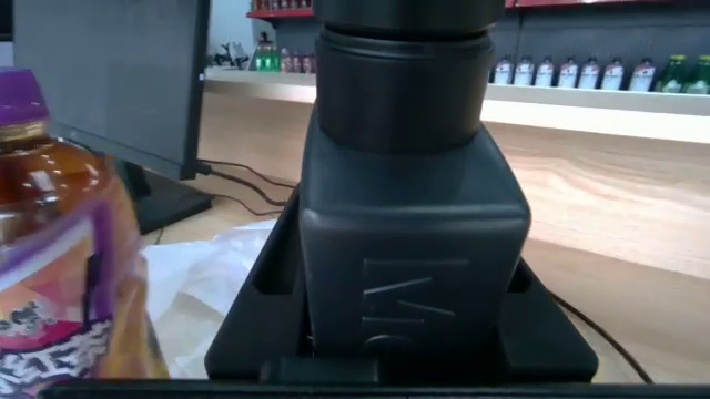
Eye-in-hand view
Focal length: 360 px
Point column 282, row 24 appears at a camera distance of 216.2 cm.
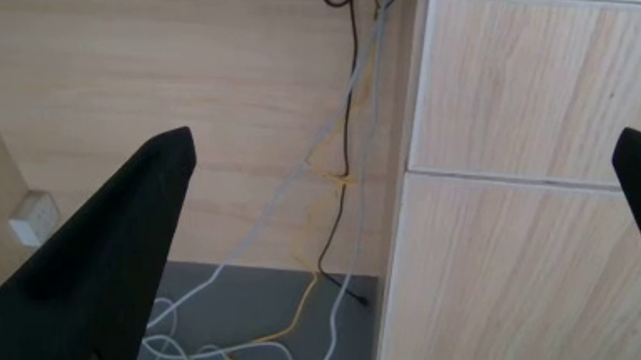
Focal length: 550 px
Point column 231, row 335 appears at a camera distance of 122.8 cm.
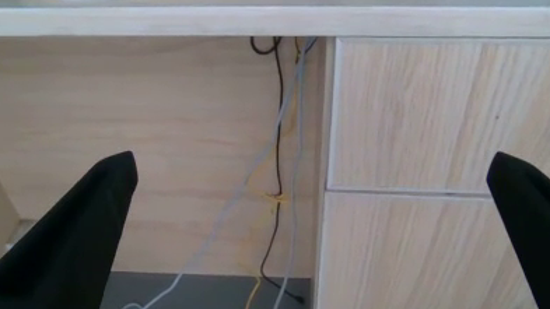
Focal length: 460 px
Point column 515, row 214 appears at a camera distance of 11.6 cm.
